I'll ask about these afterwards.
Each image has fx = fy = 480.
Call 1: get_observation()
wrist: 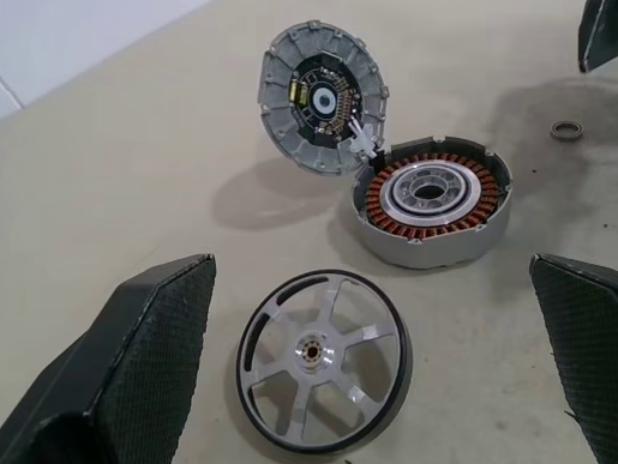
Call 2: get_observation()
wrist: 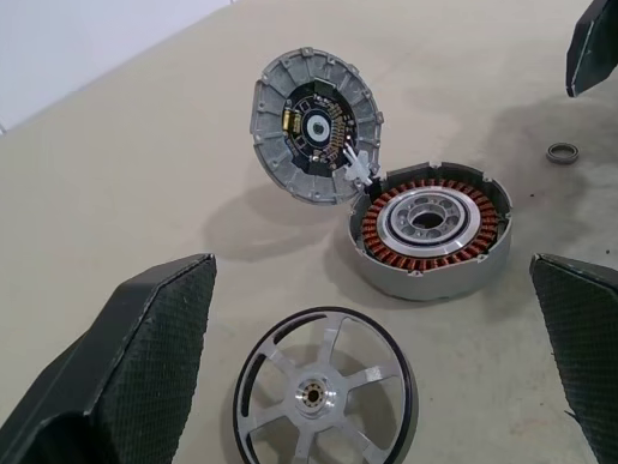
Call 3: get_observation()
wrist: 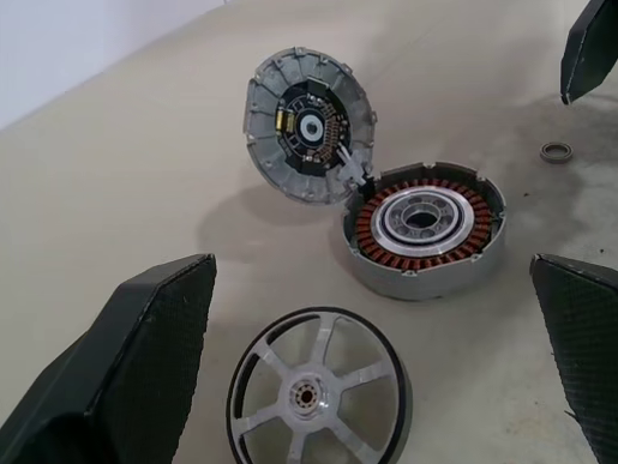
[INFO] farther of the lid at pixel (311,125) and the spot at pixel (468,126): The spot at pixel (468,126).
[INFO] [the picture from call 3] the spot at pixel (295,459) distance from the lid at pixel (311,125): 168 mm.
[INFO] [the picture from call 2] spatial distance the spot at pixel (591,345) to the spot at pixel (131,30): 654 mm.
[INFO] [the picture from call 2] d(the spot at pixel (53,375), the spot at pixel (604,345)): 82 mm.
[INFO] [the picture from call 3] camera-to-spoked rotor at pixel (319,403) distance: 195 mm.
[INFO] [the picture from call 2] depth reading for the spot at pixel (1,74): 517 mm.
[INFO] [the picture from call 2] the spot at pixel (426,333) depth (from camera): 237 mm.
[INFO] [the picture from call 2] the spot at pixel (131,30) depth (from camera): 605 mm.
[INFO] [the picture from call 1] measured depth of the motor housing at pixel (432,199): 261 mm.
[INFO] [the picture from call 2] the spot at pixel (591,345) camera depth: 78 mm.
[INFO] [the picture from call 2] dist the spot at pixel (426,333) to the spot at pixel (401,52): 307 mm.
